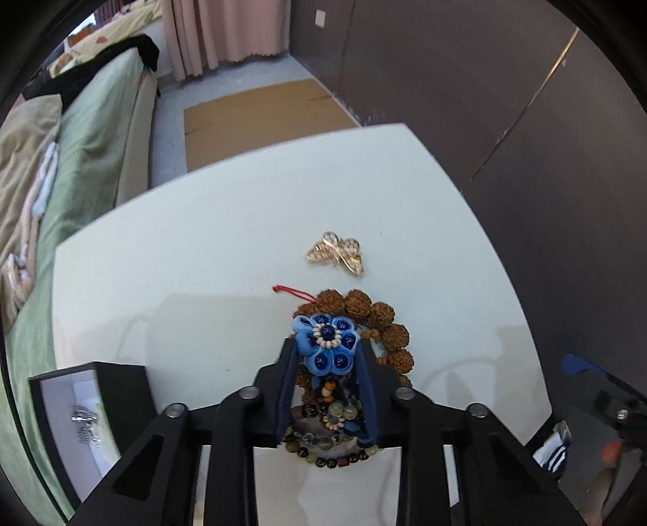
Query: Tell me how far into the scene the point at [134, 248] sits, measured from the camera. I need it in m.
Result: 0.168 meters
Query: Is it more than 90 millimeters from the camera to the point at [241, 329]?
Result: yes
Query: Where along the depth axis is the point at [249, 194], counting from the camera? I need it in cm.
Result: 19.3 centimeters
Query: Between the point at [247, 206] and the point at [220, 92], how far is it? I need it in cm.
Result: 122.1 centimeters
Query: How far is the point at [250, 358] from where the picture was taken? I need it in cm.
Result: 15.4 centimeters
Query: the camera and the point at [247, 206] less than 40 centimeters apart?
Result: yes
